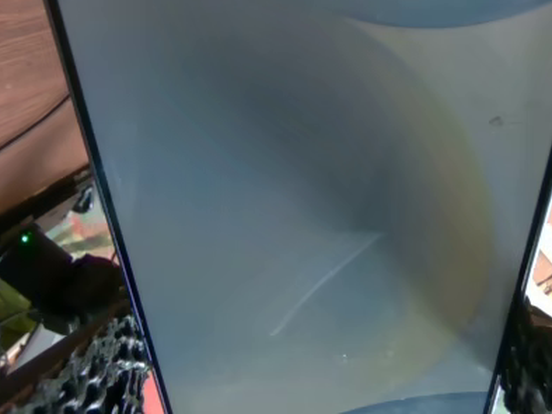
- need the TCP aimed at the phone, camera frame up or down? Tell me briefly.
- In the wrist camera frame, the gripper points at the phone by going up.
